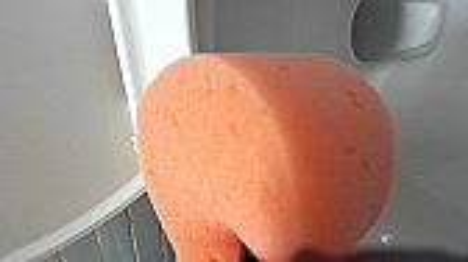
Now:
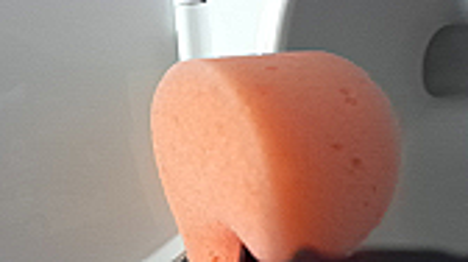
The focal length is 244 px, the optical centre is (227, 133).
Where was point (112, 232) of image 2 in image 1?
[58, 187]
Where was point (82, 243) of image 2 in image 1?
[28, 197]
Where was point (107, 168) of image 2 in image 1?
[49, 127]
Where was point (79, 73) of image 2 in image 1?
[13, 36]
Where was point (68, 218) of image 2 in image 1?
[12, 174]
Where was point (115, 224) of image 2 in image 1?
[61, 179]
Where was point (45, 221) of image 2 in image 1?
out of view
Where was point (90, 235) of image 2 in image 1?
[36, 189]
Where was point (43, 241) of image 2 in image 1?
out of view
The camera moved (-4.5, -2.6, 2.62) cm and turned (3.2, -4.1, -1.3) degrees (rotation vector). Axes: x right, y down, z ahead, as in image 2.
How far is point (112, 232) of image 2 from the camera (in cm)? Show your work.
Match in image 1: (58, 187)
Lens distortion: small
Corrected for the turn = (58, 187) rotated by (-3.2, 4.1, 1.3) degrees = (79, 195)
Shift in y = 195 - 232 = -37 px
Pixels from centre = 195 - 133 = 62 px
Depth = (focal length * move down - pixels from centre * move ahead) / shift = (244 * (-2.6) - 62 * 2.62) / (-37) = (-634.4 - 162.44) / (-37) = -796.84 / (-37) = 21.5 cm
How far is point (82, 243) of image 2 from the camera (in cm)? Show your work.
Match in image 1: (28, 197)
Lens distortion: small
Corrected for the turn = (28, 197) rotated by (-3.2, 4.1, 1.3) degrees = (51, 204)
Shift in y = 204 - 243 = -39 px
Pixels from centre = 204 - 133 = 71 px
Depth = (focal length * move down - pixels from centre * move ahead) / shift = (244 * (-2.6) - 71 * 2.62) / (-39) = (-634.4 - 186.02) / (-39) = -820.42 / (-39) = 21.0 cm
